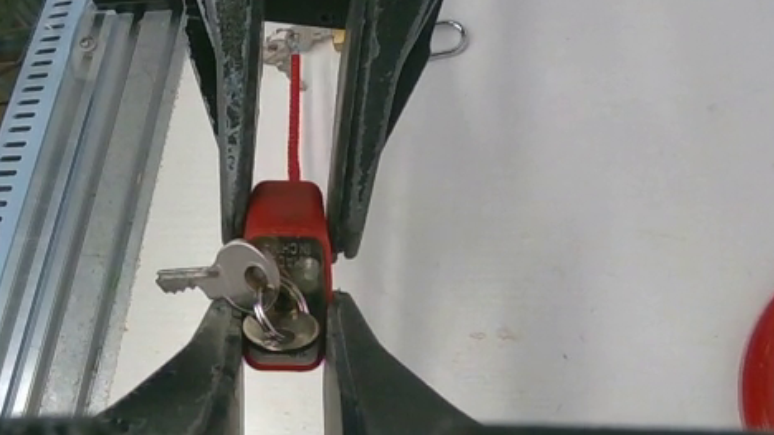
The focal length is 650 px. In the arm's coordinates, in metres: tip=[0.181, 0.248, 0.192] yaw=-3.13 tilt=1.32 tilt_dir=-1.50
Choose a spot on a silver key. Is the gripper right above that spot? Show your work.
Silver key: at (243, 268)
Going straight down, the gripper lands at: (289, 307)
Error right in the image ≈ -0.003 m
Error up in the image ≈ 0.000 m
Image right, in the arm's axes = (cos(yaw), sin(yaw)) = (cos(-3.13), sin(-3.13)) = (-1.000, -0.012)
Image up, in the arm's axes = (-sin(yaw), cos(yaw)) = (0.012, -1.000)
Move = error right × image right + error up × image up = -0.003 × (-1.000, -0.012) + 0.000 × (0.012, -1.000) = (0.003, 0.000) m
Target = tip + move = (0.181, 0.248) + (0.003, 0.000) = (0.184, 0.248) m
Distance to move = √(0.003² + 0.000²) = 0.003 m
Lined up (within 0.02 m)? 0.003 < 0.02, so yes
